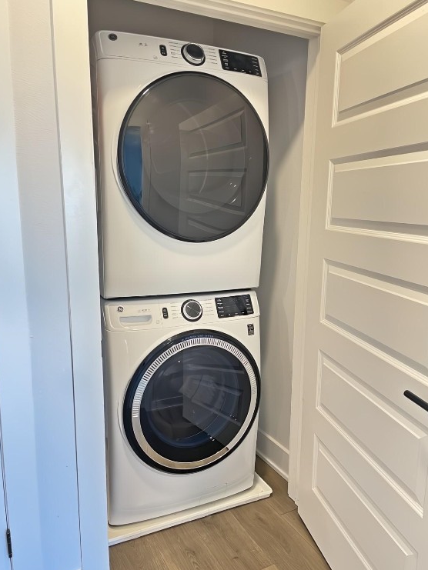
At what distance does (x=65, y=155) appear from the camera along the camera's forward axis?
122cm

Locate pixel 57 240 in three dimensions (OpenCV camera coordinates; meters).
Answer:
(-0.45, -0.13, 1.26)

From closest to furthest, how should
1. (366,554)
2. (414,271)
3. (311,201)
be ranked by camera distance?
1. (414,271)
2. (366,554)
3. (311,201)

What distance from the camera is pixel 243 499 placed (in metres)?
1.94

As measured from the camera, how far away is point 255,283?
73.9 inches

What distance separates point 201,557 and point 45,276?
1.20m

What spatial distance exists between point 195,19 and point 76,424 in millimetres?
1922

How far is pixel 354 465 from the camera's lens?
1445 millimetres

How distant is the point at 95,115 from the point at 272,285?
1.07m

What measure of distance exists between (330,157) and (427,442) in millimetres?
944

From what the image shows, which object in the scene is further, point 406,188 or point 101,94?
point 101,94

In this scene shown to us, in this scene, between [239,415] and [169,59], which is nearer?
[169,59]

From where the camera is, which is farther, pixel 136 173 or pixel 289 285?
pixel 289 285

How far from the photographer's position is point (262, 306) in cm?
220

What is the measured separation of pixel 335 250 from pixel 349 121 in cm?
42

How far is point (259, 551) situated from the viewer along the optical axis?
170cm

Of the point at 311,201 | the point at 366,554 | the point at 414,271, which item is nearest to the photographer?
the point at 414,271

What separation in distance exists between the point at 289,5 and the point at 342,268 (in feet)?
2.95

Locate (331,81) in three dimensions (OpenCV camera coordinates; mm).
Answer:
(400, -694, 1509)

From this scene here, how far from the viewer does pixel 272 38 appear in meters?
1.94

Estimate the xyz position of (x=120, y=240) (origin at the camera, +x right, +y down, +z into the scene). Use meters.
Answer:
(-0.33, -0.16, 1.57)

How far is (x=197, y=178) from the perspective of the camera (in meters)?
1.64

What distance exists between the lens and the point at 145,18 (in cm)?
203
